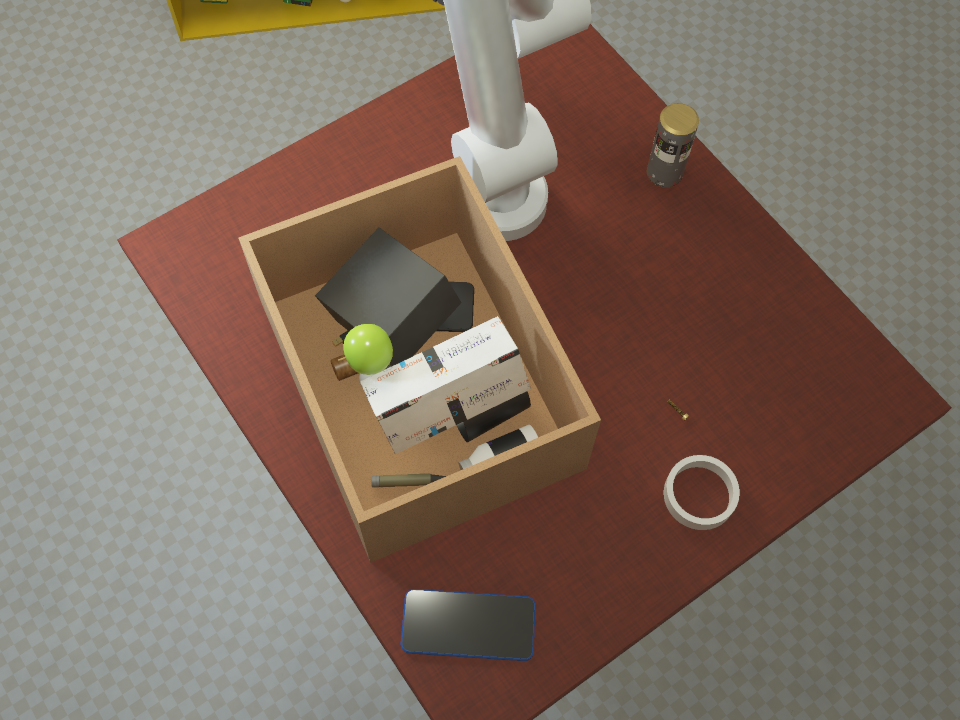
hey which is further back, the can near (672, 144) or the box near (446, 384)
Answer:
The can
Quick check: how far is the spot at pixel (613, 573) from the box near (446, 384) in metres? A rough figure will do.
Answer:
0.3 m
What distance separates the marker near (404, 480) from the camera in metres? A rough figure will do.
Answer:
1.4 m
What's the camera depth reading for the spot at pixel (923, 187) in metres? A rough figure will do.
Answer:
2.5 m
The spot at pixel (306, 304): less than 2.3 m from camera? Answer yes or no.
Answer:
Yes
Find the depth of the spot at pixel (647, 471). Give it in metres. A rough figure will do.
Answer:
1.5 m
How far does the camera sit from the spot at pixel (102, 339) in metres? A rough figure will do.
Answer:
2.3 m
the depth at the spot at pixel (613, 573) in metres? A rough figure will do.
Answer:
1.4 m
